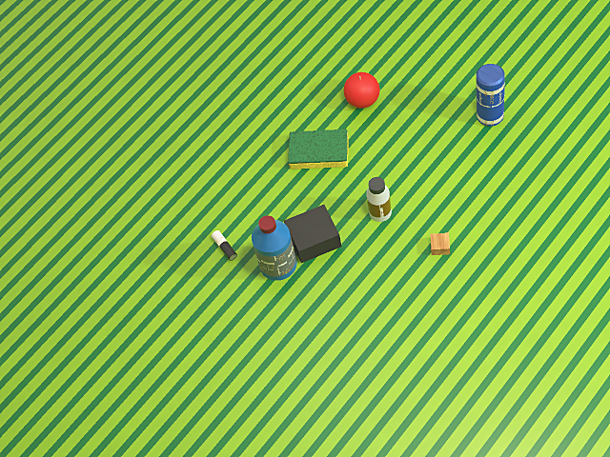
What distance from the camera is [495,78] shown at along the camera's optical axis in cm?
238.2

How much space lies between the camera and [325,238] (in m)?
2.35

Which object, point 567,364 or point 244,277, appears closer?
point 567,364

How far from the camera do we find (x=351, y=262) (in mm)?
2366

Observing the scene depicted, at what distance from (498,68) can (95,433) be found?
991 mm

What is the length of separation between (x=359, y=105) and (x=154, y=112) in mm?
422

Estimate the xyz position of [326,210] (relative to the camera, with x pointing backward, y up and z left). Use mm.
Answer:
(-2379, 33, -40)

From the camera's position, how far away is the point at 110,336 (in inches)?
92.28

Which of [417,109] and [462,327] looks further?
[417,109]

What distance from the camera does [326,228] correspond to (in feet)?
7.74

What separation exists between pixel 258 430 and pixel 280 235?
1.130 ft

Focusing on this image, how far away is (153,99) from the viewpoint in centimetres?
262.7

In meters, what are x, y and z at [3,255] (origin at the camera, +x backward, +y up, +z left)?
(-2.467, -0.052, 0.580)

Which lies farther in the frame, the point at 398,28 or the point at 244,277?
the point at 398,28

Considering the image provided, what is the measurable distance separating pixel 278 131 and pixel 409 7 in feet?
1.32

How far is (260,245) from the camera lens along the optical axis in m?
2.28

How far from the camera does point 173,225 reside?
245.7 cm
